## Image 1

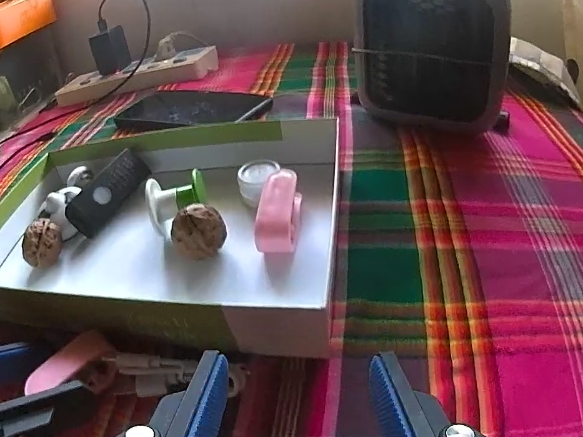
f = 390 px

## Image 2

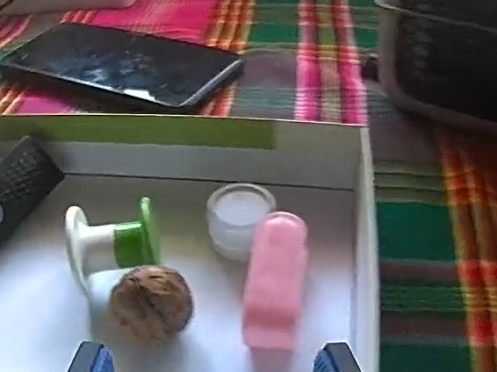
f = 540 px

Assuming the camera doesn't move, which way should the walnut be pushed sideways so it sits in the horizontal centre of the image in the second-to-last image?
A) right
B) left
A)
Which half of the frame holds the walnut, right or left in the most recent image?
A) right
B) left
B)
